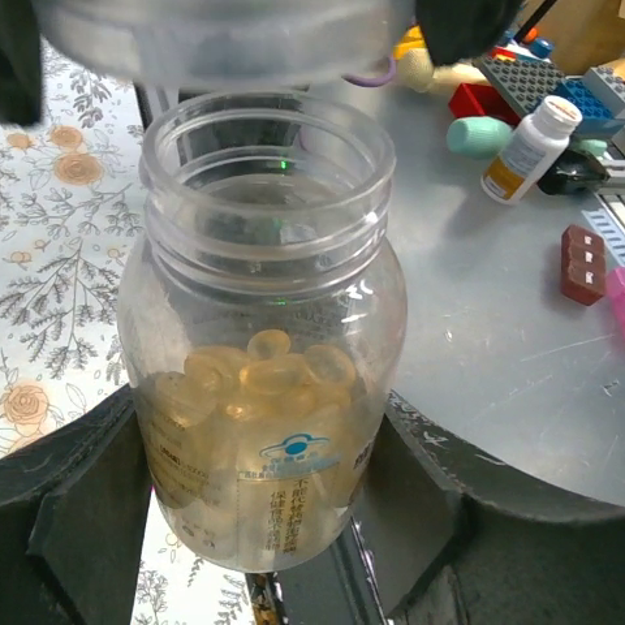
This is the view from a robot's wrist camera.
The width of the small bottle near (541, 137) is 1.9 inches.
